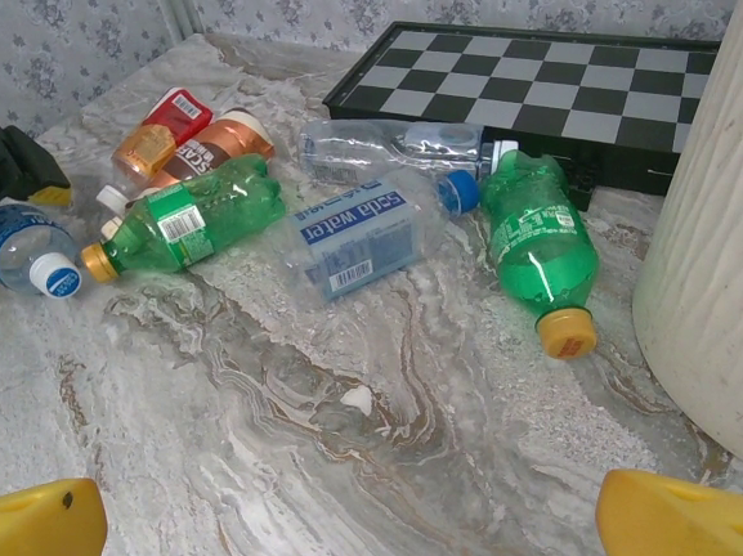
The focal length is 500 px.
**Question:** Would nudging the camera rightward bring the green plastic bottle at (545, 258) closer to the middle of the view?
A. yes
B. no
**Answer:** A. yes

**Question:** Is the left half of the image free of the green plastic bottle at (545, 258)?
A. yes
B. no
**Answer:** A. yes

